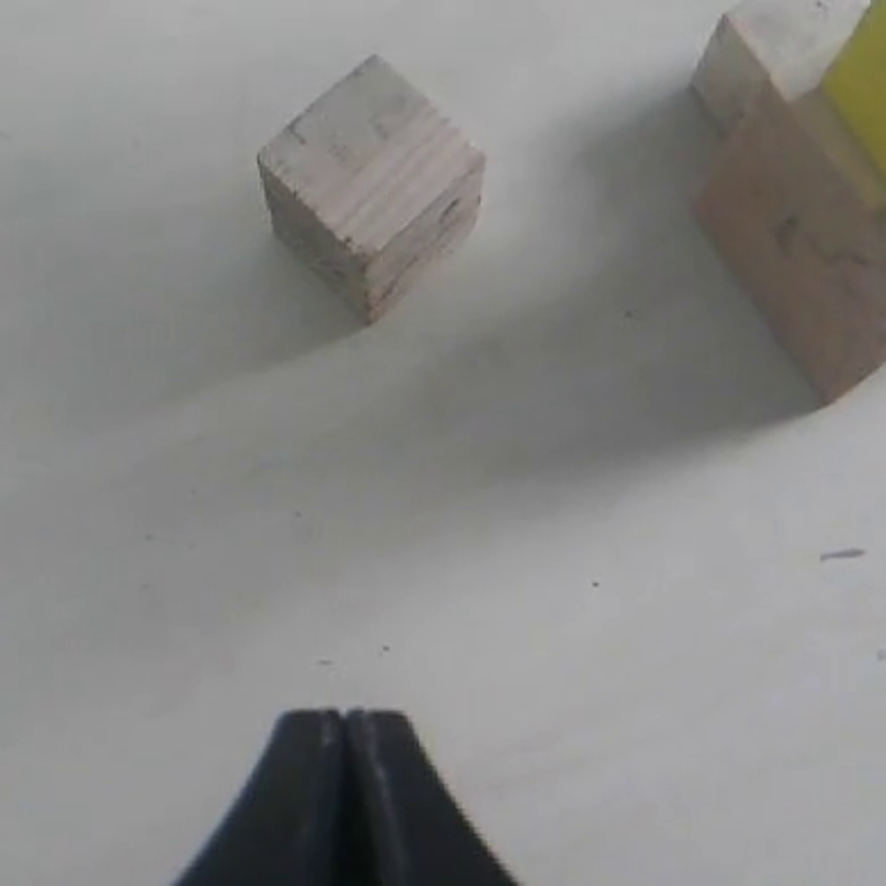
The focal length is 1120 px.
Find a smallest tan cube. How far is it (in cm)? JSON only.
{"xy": [374, 181], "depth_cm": 33.4}
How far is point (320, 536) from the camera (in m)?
0.361
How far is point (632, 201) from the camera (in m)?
0.381
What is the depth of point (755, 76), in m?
0.350
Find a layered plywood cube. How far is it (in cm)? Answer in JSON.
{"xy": [798, 210], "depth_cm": 32.2}
